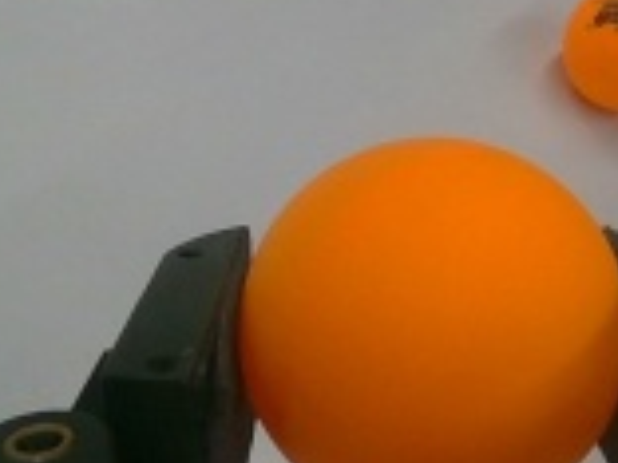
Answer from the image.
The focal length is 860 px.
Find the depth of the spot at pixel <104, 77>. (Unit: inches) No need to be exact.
Approximately 9 in.
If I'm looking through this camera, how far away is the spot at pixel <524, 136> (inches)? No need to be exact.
Approximately 10 in.
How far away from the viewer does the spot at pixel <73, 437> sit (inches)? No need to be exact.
Approximately 3 in.
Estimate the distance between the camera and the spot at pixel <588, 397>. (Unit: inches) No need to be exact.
Approximately 3 in.
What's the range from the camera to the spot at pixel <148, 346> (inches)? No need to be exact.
Approximately 3 in.
